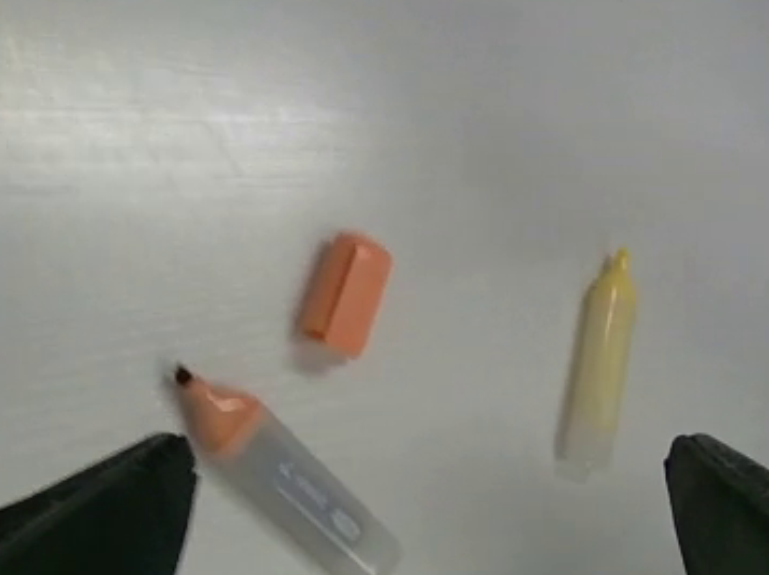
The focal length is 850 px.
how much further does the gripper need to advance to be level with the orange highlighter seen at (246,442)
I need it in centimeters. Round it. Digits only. 7
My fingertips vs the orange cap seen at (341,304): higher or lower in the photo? lower
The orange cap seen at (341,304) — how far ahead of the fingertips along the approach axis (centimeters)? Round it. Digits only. 12
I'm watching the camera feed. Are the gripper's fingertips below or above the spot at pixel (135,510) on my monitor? above
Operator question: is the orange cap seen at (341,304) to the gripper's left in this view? yes
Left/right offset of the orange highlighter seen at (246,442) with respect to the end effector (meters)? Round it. 0.06 to the left
